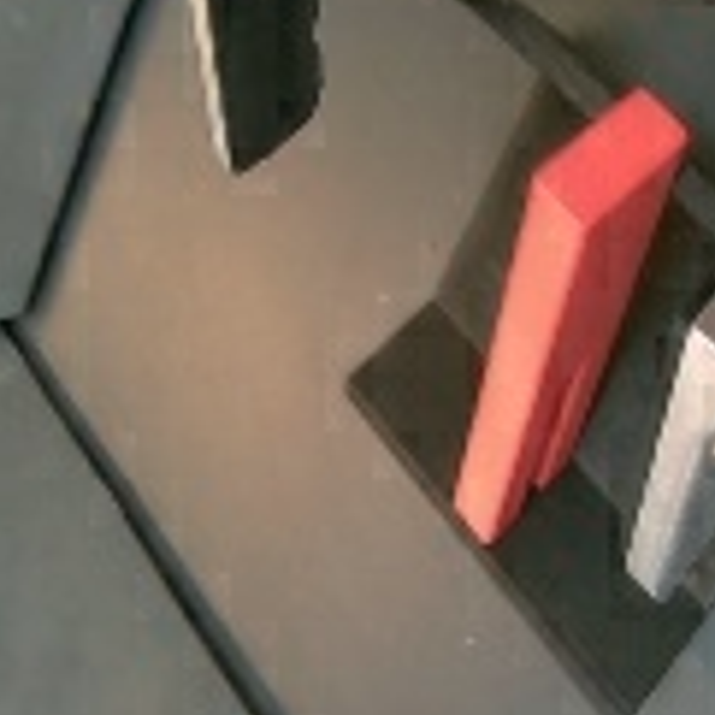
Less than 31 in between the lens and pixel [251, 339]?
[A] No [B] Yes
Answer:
B
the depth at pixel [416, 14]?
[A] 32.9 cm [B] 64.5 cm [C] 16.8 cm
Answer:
A
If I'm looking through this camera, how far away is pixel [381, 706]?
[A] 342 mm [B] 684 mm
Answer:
A
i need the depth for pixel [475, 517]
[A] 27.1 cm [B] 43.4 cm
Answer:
A
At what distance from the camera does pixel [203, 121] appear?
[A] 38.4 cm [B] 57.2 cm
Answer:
A
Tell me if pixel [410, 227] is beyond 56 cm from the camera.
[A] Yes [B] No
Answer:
B
